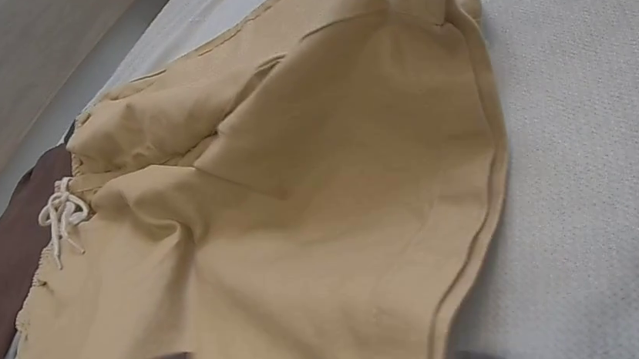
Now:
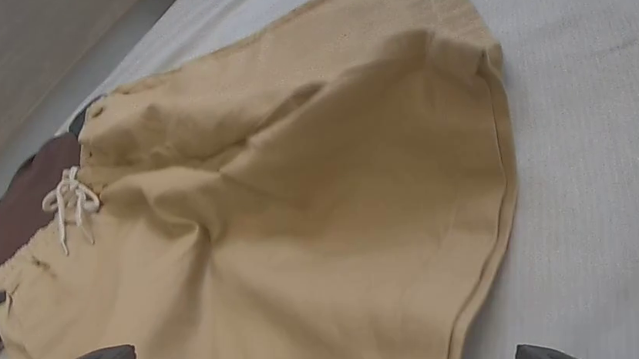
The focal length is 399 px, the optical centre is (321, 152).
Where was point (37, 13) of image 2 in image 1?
[27, 30]
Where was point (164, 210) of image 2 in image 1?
[145, 212]
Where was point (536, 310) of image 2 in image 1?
[541, 293]
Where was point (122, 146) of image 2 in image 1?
[107, 151]
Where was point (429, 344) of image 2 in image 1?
[407, 341]
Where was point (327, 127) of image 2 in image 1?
[293, 103]
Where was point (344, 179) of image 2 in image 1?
[319, 160]
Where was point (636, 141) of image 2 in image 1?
out of view
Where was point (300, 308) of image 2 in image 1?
[276, 305]
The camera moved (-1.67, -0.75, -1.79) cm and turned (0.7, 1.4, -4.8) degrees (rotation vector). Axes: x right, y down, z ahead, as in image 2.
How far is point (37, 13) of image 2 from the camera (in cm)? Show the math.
Same point in image 1: (27, 30)
Lens distortion: too large to triangulate
Estimated depth ~ 90.2 cm
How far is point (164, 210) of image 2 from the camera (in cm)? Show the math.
Same point in image 1: (145, 212)
Lens distortion: too large to triangulate
Estimated depth ~ 25.2 cm
